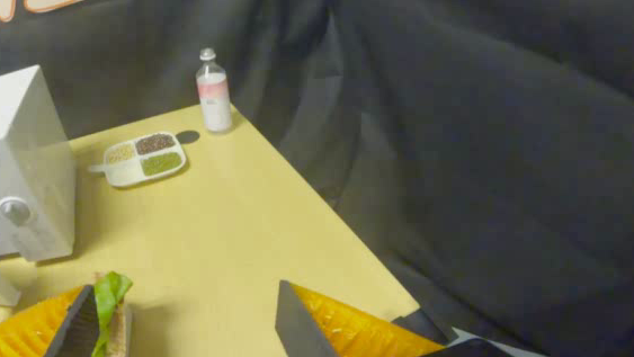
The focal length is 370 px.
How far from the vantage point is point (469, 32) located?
632mm

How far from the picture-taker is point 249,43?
31.42 inches

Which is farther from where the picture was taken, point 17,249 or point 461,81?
point 461,81

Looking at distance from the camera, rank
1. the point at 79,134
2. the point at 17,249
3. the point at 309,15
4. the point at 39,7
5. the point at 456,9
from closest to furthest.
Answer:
the point at 17,249 < the point at 39,7 < the point at 456,9 < the point at 79,134 < the point at 309,15

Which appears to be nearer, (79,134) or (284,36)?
(79,134)

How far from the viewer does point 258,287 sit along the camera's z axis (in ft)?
1.435

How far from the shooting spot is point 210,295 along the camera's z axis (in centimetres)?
42.0

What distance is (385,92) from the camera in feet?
2.970

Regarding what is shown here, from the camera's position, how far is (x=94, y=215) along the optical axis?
0.511 meters

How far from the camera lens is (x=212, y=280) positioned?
43.8 centimetres

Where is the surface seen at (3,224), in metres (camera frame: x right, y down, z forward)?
(-0.385, 0.082, 0.330)

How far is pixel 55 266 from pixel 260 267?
0.993 ft

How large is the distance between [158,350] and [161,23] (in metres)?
0.695

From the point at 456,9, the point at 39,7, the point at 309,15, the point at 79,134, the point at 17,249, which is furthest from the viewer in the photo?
the point at 309,15

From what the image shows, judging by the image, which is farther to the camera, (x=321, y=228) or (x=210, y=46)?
(x=210, y=46)

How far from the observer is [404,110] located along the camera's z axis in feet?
2.896

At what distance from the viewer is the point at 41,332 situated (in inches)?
3.19

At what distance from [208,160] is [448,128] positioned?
54.5 centimetres

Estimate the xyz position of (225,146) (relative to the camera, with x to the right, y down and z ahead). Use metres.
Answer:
(-0.177, -0.069, 0.686)

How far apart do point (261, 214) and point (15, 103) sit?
1.317 feet

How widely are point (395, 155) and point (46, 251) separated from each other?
0.865m

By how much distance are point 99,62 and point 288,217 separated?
21.05 inches

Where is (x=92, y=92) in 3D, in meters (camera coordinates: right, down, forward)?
(-0.476, -0.211, 0.652)
